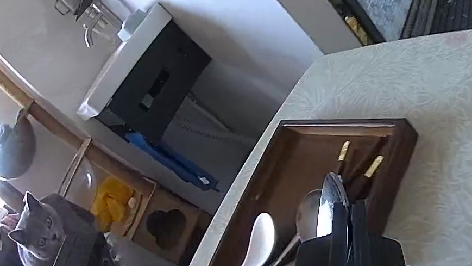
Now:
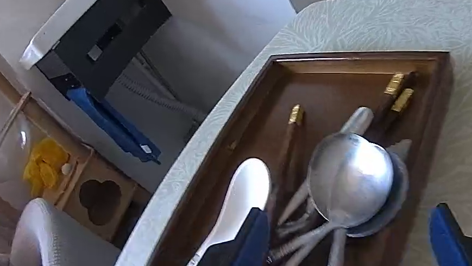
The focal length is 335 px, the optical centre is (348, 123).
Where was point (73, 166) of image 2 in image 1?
[139, 200]
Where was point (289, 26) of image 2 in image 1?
[301, 82]
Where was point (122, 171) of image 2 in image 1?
[185, 199]
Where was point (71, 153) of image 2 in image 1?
[136, 189]
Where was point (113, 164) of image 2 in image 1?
[176, 194]
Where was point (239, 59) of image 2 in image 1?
[279, 92]
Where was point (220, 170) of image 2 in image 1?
[248, 216]
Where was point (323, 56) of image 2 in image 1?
[317, 122]
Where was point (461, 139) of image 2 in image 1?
[415, 192]
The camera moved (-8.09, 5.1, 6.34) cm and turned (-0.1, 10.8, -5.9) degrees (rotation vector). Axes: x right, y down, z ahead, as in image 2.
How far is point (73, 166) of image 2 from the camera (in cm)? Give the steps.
In image 1: (139, 200)
Lens distortion: too large to triangulate
Estimated depth ≈ 86.4 cm
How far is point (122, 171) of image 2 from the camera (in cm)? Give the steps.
In image 1: (185, 199)
Lens distortion: too large to triangulate
Estimated depth ≈ 102.5 cm
